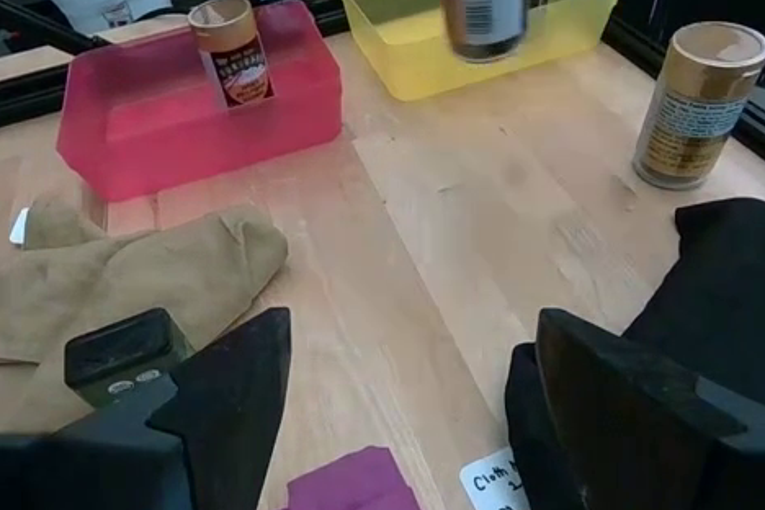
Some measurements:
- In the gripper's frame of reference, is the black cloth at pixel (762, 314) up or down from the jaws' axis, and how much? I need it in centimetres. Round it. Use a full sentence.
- The up/down move of the end effector in its own frame that lines it up with the black cloth at pixel (762, 314) is 9 centimetres down.
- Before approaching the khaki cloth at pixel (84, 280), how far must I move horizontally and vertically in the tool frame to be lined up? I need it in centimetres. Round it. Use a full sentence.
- Aligning the claw with the khaki cloth at pixel (84, 280) in the end effector's frame takes 22 centimetres left and 11 centimetres down.
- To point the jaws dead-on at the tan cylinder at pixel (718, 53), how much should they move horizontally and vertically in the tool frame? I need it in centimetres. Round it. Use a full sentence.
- In the end effector's frame, pointing the fingers straight at the tan cylinder at pixel (718, 53) calls for a shift of 22 centimetres right and 5 centimetres up.
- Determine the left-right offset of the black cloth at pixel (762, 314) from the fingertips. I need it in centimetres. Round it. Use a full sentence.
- To be in line with the black cloth at pixel (762, 314), the fingertips should slide 21 centimetres right.
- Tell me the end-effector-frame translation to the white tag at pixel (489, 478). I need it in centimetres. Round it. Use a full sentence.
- The TCP reaches the white tag at pixel (489, 478) after a tool-frame translation of 6 centimetres right, 17 centimetres down and 13 centimetres forward.
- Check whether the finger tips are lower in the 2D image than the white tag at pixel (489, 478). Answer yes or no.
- No.
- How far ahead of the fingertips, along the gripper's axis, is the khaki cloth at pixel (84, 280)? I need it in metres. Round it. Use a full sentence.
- The forward offset of the khaki cloth at pixel (84, 280) from the gripper's fingertips along the approach axis is 0.26 metres.
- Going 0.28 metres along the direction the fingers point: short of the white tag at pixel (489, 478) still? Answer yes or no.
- no
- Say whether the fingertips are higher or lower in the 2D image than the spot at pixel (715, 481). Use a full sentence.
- The fingertips are higher in the 2D image.
